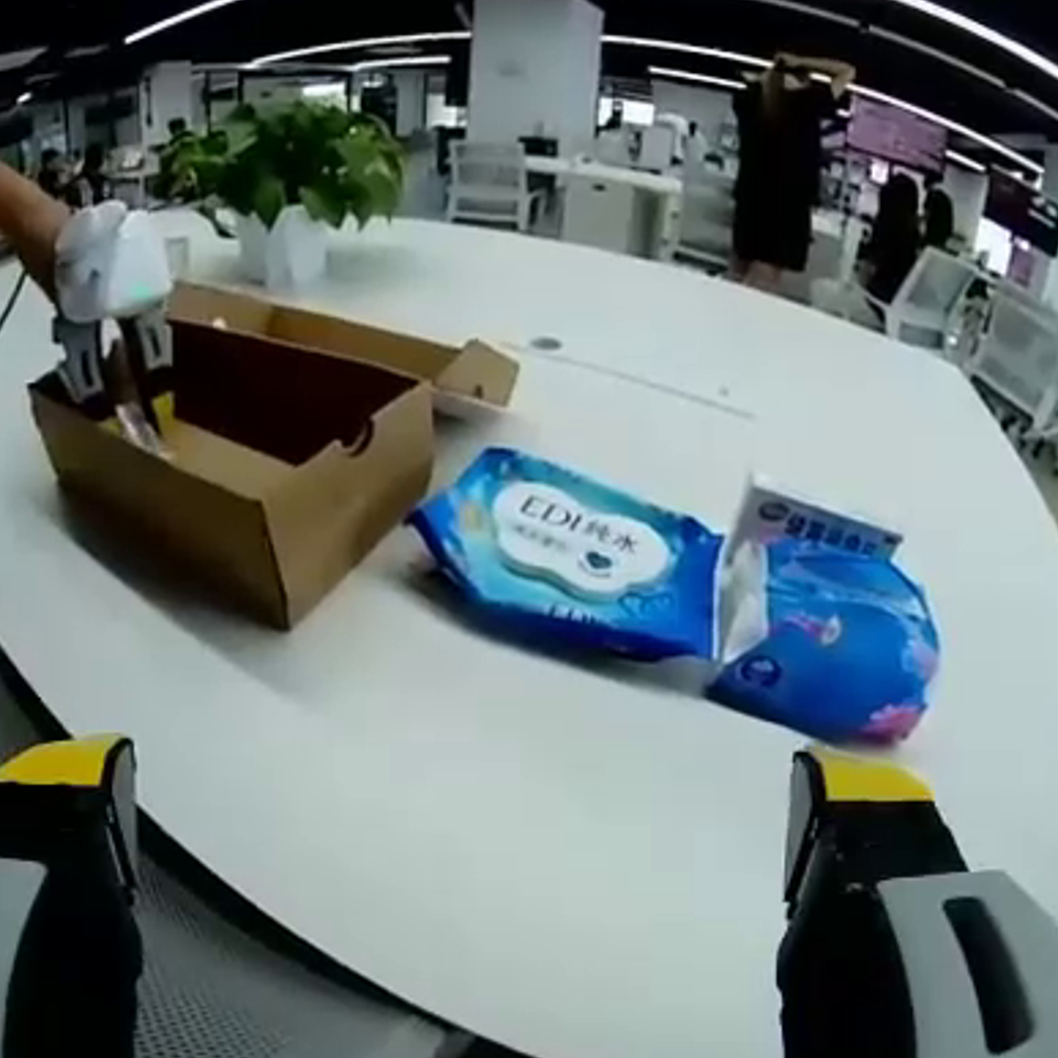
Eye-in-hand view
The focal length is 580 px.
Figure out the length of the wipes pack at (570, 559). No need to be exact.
It comes to about 0.18 m.
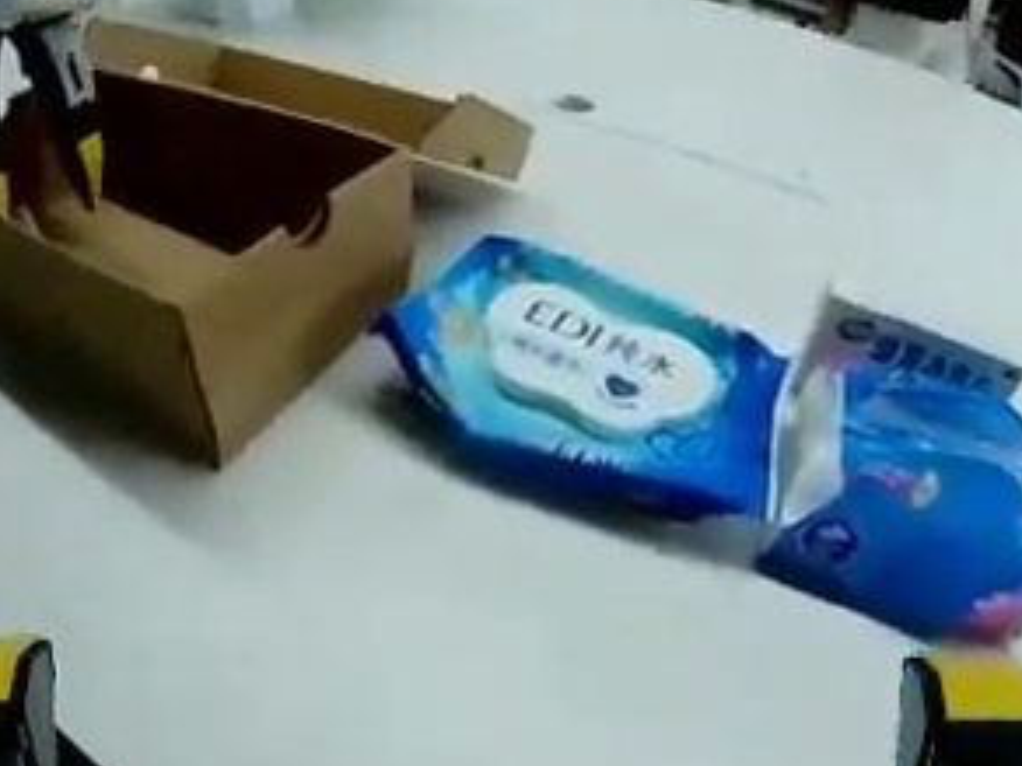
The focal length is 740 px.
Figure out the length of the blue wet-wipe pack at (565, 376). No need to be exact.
It comes to about 0.18 m.
